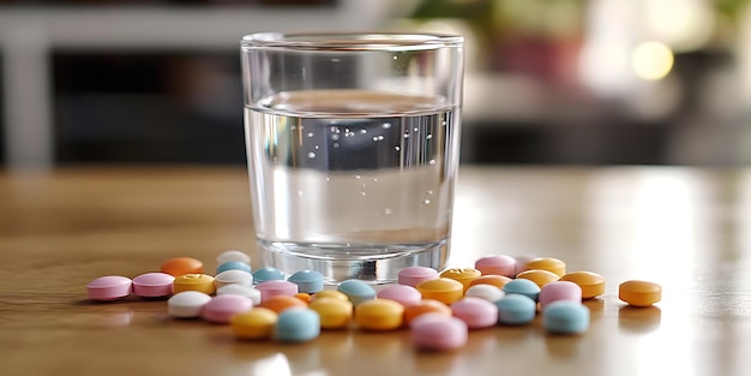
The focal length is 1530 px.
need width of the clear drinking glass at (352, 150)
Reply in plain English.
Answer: Something like 83 mm.
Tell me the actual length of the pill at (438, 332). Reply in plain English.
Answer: I'd put the pill at (438, 332) at 19 mm.
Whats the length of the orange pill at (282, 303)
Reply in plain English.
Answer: It's about 17 mm long.
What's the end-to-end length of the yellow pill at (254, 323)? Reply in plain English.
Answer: 16 mm.
